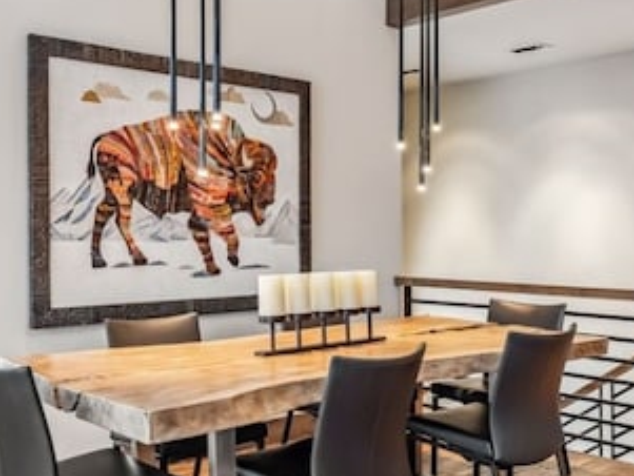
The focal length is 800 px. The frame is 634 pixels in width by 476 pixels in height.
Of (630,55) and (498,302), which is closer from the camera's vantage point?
(498,302)

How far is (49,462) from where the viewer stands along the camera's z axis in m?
2.18

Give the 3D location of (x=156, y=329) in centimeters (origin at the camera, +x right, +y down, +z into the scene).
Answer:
(-71, 40, 353)

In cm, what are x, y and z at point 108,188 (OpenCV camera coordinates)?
(-103, -24, 393)

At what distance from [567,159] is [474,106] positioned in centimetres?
109

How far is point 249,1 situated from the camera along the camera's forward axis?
4.53 meters

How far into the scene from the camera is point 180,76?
4.19m

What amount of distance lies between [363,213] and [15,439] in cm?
328

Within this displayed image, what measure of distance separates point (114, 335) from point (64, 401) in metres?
1.00

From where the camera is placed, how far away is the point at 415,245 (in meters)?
8.07

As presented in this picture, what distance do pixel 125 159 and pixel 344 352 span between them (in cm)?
162

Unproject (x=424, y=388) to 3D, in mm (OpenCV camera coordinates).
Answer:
(562, 792, 4248)

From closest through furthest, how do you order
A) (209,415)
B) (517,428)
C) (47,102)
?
1. (209,415)
2. (517,428)
3. (47,102)

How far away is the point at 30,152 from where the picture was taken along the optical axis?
144 inches

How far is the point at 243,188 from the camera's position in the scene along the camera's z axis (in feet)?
14.8

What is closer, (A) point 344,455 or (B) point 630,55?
(A) point 344,455

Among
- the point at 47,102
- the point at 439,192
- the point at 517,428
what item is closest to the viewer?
the point at 517,428

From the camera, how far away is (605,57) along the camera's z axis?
6.57 m

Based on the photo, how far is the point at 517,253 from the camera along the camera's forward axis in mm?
7174

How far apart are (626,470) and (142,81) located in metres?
3.17

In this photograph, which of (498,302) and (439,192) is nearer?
(498,302)

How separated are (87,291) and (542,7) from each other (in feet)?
10.9

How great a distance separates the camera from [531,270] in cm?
704
